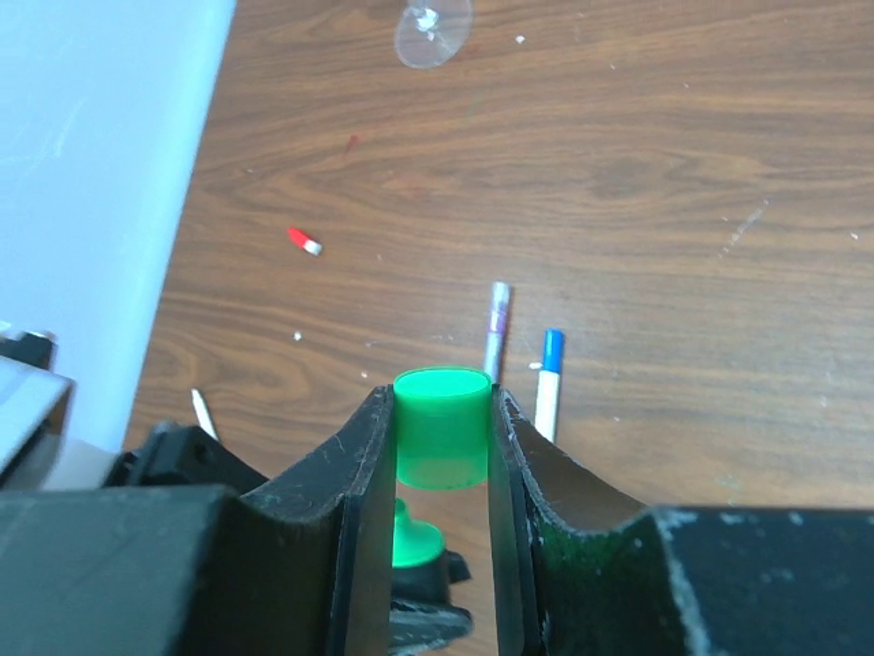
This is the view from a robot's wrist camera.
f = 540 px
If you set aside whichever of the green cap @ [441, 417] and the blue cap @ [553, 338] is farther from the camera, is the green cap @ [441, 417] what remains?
yes
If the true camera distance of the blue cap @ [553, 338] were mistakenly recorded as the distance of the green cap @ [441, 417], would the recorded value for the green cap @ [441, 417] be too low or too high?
too high
